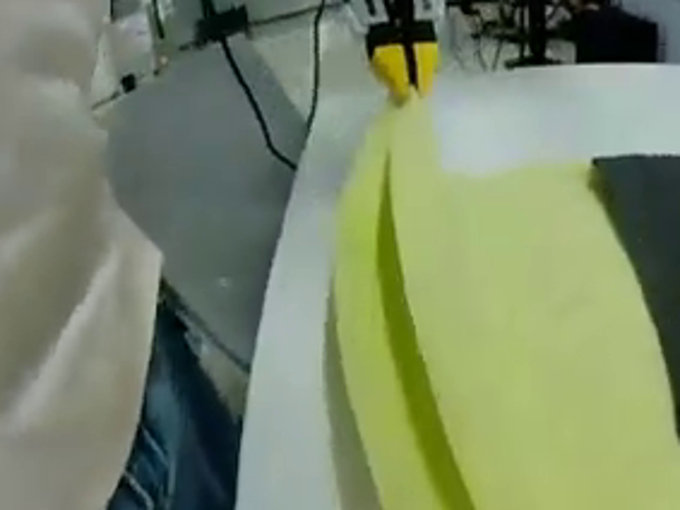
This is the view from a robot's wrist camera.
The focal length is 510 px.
In the real scene, point [604, 42] and point [604, 220] are separated by 280.0 cm, point to point.
Point [135, 424] has a depth from the camera of 20.5 cm.
The distance from point [553, 126] to point [253, 104] is 33.1 cm.
The distance separating point [664, 265] and point [135, 424] is roughly 31.8 cm.
Depth-wise, point [553, 126] exceeds point [604, 220] by 16.3 cm.
The scene depth at point [325, 503] is 21.6 cm.
